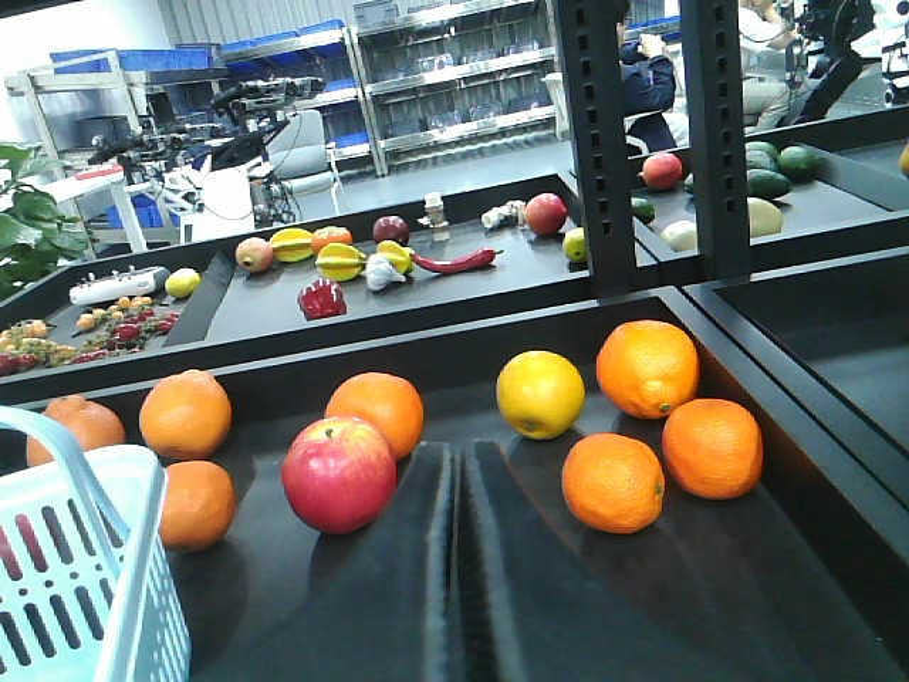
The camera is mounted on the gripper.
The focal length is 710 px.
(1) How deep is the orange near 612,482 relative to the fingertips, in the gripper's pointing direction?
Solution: Along where the gripper points, the separation between its tips and the orange near 612,482 is 13.2 in.
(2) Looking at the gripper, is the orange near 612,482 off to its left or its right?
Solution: Compared with the jaws, the orange near 612,482 is off to the right.
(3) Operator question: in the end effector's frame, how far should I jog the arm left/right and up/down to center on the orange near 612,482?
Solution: Aligning the claw with the orange near 612,482 in gripper coordinates takes 4.5 in right and 8.6 in down.
